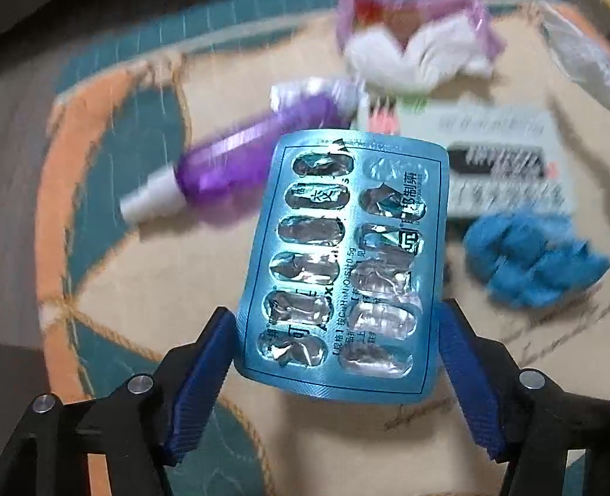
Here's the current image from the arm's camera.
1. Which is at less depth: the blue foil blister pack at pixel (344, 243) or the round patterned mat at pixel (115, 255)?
It looks like the blue foil blister pack is nearer.
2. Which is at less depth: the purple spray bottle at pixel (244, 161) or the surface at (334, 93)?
It looks like the purple spray bottle at pixel (244, 161) is nearer.
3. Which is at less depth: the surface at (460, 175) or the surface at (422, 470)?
It looks like the surface at (422, 470) is nearer.
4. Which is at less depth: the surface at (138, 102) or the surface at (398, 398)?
It looks like the surface at (398, 398) is nearer.
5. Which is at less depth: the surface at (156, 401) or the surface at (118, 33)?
It looks like the surface at (156, 401) is nearer.
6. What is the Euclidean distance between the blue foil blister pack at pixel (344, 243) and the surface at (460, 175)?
~10.0 centimeters
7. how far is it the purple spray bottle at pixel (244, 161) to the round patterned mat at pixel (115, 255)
My estimate is 9.4 centimeters.
